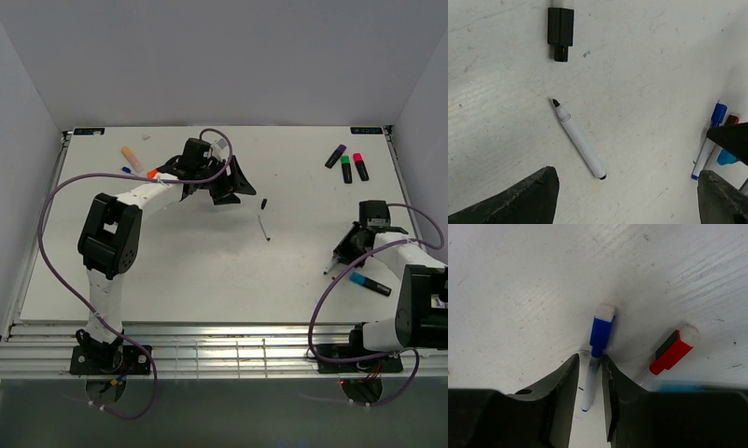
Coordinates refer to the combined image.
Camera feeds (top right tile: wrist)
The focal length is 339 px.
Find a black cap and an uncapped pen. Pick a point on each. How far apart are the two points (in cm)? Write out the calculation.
Black cap: pixel (560, 34), depth ≈ 21.0 cm
Uncapped pen: pixel (577, 140), depth ≈ 25.3 cm
Offset across the image ≈ 6.6 cm
Depth offset = 25.3 - 21.0 = 4.3 cm
Straight-line distance = sqrt(offset across the image^2 + depth offset^2) = sqrt(6.6^2 + 4.3^2) = 7.9 cm
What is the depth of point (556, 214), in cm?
26.2
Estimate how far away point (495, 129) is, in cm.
20.5
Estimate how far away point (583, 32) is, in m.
0.240
